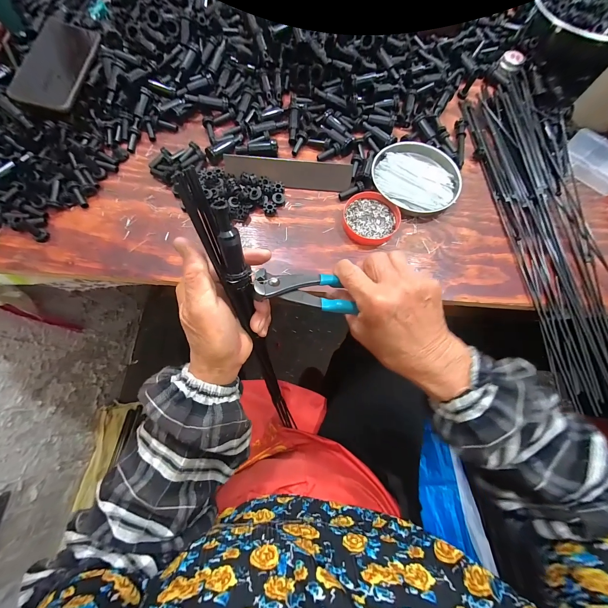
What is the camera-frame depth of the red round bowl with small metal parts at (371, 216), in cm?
38.4
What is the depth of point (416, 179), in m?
0.401
